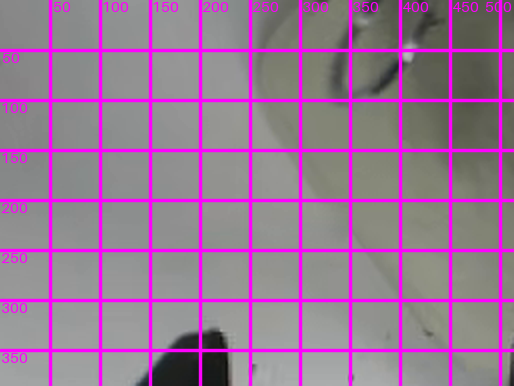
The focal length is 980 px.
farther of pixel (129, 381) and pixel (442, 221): pixel (129, 381)
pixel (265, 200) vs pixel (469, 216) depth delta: 6.7 cm
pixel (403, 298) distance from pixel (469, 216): 7.8 cm
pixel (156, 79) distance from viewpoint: 27.4 cm
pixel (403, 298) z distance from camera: 28.6 cm
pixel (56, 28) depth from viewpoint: 26.7 cm
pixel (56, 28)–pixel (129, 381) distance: 9.5 cm
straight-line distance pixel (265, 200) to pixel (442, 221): 6.7 cm
